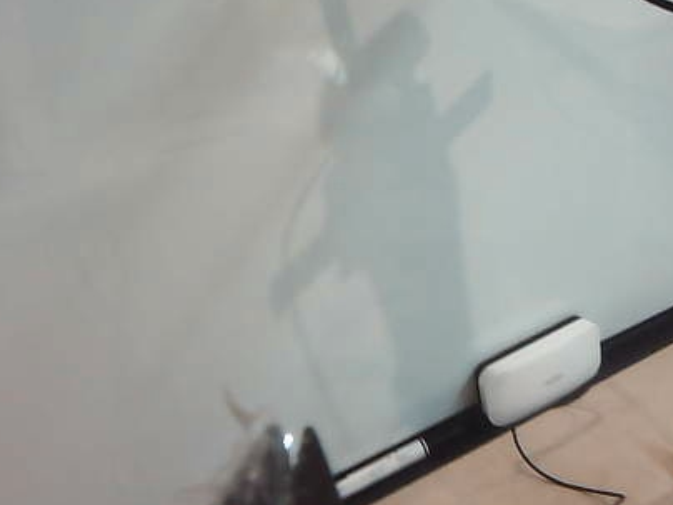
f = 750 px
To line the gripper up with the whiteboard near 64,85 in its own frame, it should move 6.8 in left and 4.2 in down.
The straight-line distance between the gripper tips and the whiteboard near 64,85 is 16.0 in.
